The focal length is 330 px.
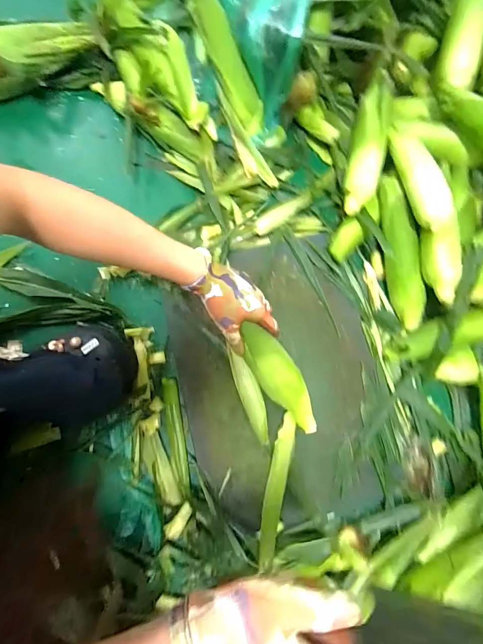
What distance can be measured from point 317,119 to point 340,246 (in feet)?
0.75

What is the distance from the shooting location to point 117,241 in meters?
0.35

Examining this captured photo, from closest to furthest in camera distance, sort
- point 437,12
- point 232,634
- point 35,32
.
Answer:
point 232,634
point 437,12
point 35,32

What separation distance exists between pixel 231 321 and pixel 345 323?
0.727 ft

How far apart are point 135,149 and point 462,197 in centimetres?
57.2

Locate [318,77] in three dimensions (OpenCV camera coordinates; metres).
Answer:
(0.126, -0.403, 0.522)

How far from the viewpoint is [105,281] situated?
55.6 cm

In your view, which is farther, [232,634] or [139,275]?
[139,275]

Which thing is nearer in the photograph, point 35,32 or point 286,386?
point 286,386

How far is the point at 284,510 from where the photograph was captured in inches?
19.91

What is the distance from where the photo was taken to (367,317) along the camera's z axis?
0.55 m

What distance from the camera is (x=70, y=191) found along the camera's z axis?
32.7 centimetres

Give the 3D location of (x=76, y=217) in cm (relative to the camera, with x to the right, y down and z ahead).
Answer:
(-16.4, -10.5, 32.7)

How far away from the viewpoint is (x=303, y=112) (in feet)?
1.83

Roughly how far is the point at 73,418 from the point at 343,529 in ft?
1.44

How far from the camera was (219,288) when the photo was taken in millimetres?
408

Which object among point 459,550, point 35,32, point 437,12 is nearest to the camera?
point 459,550

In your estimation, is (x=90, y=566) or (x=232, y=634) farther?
(x=90, y=566)

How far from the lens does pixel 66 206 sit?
32.1 centimetres

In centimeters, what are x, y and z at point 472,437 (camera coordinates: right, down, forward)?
(35.9, 17.7, 52.1)

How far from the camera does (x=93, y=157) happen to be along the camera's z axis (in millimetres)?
605

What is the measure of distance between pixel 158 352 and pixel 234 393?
137 mm

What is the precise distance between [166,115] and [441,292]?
1.722 ft
